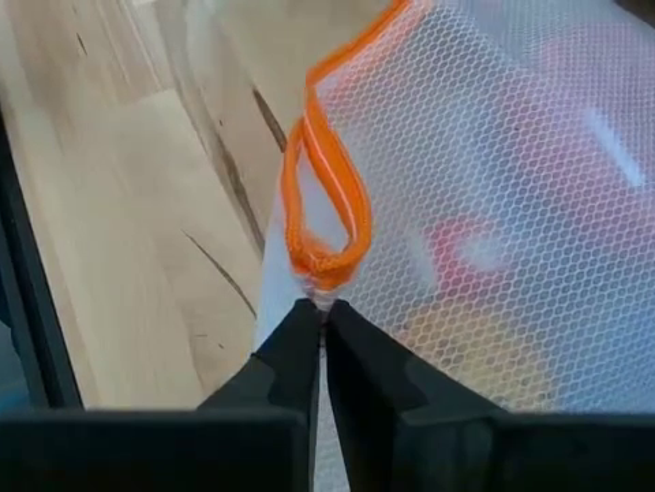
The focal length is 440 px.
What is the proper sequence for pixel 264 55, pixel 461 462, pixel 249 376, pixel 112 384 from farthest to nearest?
pixel 264 55, pixel 112 384, pixel 249 376, pixel 461 462

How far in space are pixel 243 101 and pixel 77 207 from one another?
108 mm

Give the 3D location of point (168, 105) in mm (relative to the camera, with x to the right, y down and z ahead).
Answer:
(-92, -81, 245)

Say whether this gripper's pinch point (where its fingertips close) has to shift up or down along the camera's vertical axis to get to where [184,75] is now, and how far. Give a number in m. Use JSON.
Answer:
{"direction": "up", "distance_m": 0.120}

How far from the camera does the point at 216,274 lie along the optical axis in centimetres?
20.9

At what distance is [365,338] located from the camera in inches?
3.23

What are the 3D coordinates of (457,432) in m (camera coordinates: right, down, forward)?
(0.013, 0.019, 0.045)

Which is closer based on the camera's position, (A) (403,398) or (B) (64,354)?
(A) (403,398)

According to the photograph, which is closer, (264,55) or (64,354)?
(64,354)

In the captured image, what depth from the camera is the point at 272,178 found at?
0.23 m

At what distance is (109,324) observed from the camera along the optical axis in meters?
0.20

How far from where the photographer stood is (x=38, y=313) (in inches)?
7.76

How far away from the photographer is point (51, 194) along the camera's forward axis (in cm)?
21.8

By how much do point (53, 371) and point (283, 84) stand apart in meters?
0.19

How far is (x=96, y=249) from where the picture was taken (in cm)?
20.9

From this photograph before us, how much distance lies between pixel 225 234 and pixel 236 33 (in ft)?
0.45

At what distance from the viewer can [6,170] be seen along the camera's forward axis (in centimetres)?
22.4

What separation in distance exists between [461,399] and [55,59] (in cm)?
29.8

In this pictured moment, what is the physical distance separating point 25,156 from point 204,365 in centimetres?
15.5

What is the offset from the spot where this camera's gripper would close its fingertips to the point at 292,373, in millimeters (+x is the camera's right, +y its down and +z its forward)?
(-5, 0, -43)

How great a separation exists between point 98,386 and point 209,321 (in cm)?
5.5

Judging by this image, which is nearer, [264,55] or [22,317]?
[22,317]

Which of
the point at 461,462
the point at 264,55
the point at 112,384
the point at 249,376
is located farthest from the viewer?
the point at 264,55

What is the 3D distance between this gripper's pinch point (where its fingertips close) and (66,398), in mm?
144

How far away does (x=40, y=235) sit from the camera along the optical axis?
210 mm

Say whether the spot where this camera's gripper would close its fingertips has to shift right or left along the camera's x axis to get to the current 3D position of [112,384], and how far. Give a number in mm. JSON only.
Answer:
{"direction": "left", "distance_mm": 94}

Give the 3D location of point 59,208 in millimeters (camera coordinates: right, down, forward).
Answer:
(-140, -20, 216)
